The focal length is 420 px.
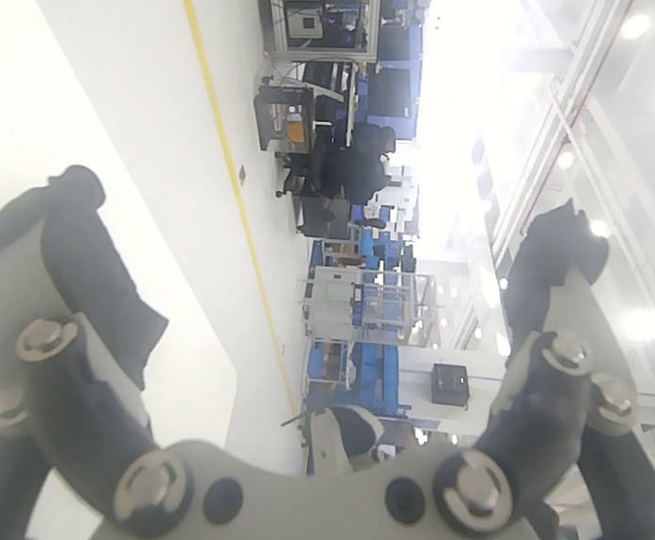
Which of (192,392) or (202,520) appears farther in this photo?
(192,392)

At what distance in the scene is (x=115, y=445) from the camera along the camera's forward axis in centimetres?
7.8

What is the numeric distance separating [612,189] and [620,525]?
6.15 meters

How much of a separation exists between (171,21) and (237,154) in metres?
1.11

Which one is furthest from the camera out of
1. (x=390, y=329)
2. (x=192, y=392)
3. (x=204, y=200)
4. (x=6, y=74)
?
(x=390, y=329)

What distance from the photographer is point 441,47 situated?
5.64 meters

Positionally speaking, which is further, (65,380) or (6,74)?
(6,74)

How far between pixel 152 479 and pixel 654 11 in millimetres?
6395

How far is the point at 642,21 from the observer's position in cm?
452.5

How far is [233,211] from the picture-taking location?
9.184ft

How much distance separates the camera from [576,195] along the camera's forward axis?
568.3 cm

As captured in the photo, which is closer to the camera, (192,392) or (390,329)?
(192,392)

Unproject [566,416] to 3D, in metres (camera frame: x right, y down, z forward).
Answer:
(0.042, 0.025, 0.080)

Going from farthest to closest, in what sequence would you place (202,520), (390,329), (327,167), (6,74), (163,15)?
(390,329) → (327,167) → (163,15) → (6,74) → (202,520)

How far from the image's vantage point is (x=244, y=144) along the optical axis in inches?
112.52

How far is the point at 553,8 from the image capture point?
18.500ft

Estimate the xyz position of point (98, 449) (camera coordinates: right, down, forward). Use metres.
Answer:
(-0.038, 0.029, 0.077)

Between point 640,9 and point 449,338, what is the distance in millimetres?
4992

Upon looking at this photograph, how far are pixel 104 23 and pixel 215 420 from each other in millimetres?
1285

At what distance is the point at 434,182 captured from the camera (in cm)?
660.0

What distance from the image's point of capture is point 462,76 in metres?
5.82

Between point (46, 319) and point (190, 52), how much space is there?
7.061 ft

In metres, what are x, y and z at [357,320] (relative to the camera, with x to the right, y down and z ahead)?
(0.390, 0.599, 5.742)
